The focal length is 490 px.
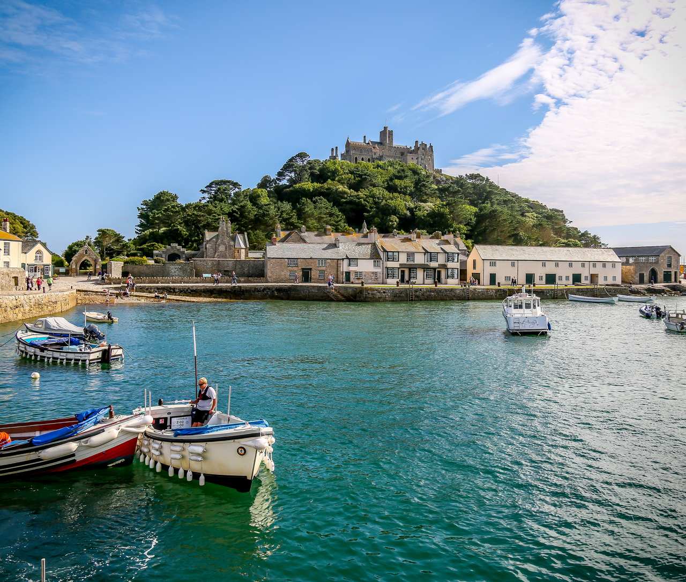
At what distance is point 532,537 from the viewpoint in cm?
1015

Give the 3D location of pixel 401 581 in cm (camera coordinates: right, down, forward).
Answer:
(105, 525, 878)

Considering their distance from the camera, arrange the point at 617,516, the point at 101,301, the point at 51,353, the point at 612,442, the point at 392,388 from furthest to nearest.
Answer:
the point at 101,301, the point at 51,353, the point at 392,388, the point at 612,442, the point at 617,516

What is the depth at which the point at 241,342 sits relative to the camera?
108 ft

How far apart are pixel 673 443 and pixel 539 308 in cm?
2546

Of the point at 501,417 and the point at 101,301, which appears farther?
the point at 101,301

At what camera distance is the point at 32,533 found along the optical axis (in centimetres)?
1011

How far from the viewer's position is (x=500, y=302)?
66.5 m

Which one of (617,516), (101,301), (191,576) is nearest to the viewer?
(191,576)

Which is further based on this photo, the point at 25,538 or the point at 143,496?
the point at 143,496

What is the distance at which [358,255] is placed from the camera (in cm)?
7362

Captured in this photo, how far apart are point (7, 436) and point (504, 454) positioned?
44.5ft

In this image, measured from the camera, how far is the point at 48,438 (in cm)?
1246

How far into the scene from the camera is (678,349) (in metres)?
31.9

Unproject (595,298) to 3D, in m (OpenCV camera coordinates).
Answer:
(35.79, 1.10, 69.00)

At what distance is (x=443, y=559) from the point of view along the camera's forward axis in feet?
30.9

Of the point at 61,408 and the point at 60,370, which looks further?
the point at 60,370

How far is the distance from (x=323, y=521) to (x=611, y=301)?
69397mm

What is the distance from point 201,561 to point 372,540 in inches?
134

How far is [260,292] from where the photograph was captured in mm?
65625

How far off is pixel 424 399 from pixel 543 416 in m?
4.48

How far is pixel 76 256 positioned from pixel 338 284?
44.6m

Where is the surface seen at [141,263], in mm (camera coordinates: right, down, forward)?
(-30707, -4211, 74188)
